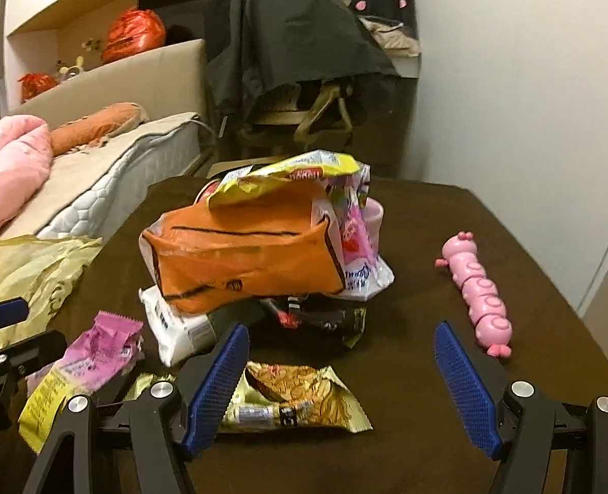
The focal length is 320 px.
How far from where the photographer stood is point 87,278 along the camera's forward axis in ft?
0.940

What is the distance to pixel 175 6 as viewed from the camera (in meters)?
1.478

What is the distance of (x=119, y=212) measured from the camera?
66.0cm

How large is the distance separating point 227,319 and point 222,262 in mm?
45

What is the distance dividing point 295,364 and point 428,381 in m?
0.096

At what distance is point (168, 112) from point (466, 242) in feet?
4.427

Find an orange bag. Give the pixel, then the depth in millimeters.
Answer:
(244,254), 204 millimeters

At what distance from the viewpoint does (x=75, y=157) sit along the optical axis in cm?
85.8

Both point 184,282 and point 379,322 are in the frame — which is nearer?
point 184,282

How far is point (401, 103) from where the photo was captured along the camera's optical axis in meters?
1.484

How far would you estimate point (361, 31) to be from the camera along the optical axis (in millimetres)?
863

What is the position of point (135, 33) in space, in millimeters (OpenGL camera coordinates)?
(-852, 1011, -1109)

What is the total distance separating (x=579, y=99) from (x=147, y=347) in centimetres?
69.0

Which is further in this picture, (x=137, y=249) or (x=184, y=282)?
(x=137, y=249)

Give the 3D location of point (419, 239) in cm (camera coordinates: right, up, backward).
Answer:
(13.4, 0.9, -35.2)

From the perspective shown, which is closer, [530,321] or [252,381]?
[252,381]

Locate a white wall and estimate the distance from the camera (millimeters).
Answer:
(520,55), 480 millimeters

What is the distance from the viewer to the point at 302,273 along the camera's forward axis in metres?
0.208

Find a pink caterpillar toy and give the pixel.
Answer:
(479, 295)

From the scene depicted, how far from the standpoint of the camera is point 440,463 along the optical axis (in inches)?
5.69
